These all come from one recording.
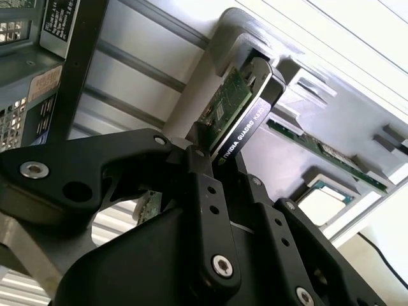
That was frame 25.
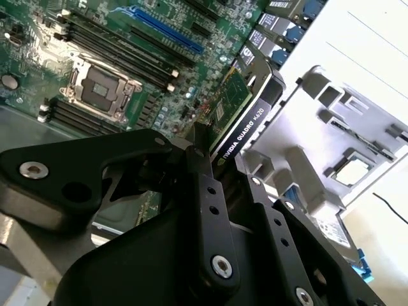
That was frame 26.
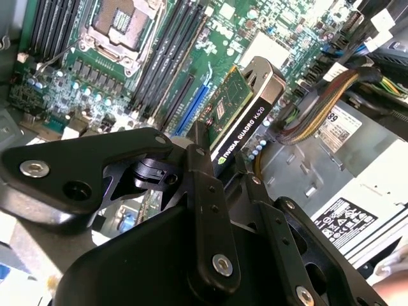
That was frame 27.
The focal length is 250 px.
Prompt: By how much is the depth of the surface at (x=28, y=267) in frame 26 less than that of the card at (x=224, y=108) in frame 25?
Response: 7.2 centimetres

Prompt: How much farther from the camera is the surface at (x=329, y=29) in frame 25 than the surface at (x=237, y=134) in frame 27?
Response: 5.3 centimetres

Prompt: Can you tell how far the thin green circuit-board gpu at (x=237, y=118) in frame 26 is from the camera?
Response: Roughly 12.0 centimetres

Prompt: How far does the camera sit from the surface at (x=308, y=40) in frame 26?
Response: Roughly 18.0 centimetres

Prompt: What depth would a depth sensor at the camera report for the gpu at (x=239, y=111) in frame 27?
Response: Roughly 12.7 centimetres

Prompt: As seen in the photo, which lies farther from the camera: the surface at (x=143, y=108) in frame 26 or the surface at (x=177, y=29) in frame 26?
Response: The surface at (x=143, y=108) in frame 26

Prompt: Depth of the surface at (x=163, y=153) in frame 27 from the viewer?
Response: Roughly 11.0 centimetres

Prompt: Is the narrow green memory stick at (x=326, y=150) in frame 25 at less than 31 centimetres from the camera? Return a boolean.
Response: True

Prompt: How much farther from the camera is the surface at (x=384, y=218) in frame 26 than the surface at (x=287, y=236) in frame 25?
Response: 164.6 centimetres

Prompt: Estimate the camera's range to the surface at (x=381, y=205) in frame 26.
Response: Roughly 167.3 centimetres

